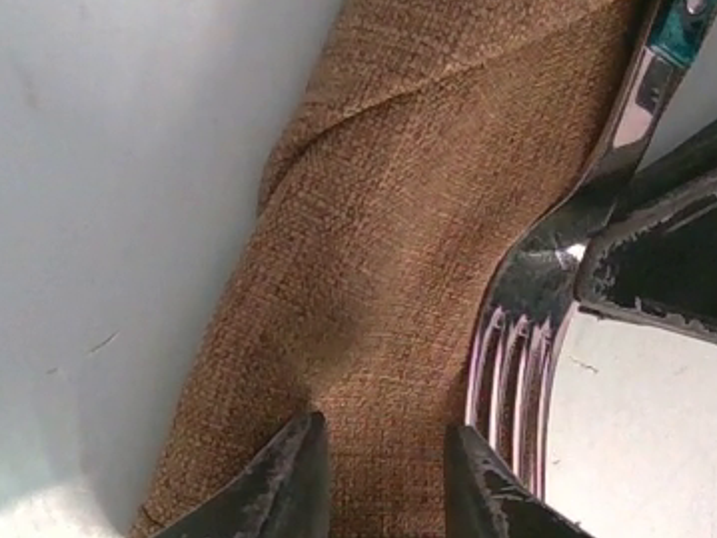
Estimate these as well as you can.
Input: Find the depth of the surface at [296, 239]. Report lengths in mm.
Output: 134 mm
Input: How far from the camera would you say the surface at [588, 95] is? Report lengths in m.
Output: 0.160 m
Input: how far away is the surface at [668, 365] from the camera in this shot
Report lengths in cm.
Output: 24.6 cm
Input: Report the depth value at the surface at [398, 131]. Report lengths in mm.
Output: 136 mm
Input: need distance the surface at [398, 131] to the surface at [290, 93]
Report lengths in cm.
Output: 1.9 cm
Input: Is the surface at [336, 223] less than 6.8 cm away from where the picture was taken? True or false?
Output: false
